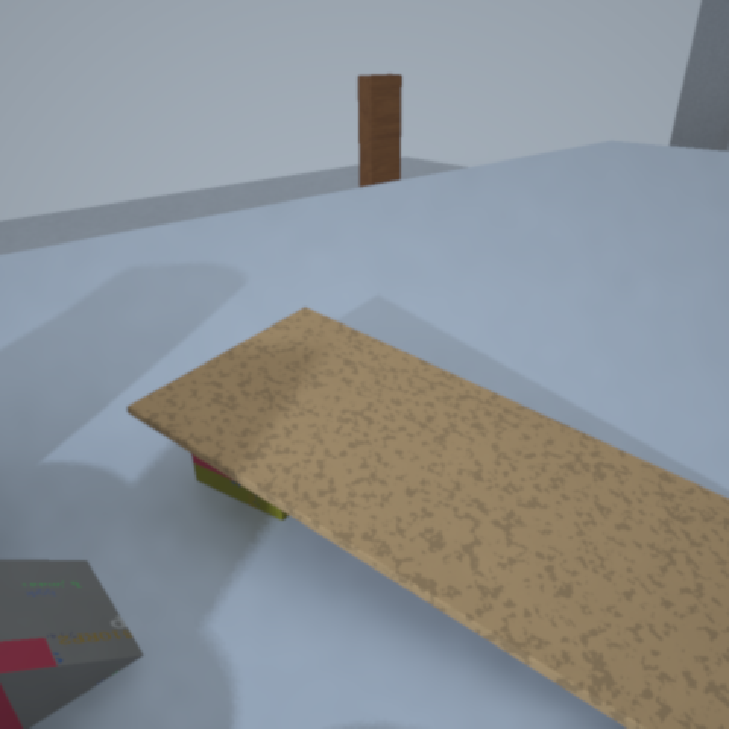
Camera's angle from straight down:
62°
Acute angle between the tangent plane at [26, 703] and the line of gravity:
0°
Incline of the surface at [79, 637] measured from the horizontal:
37°
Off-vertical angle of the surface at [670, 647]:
79°
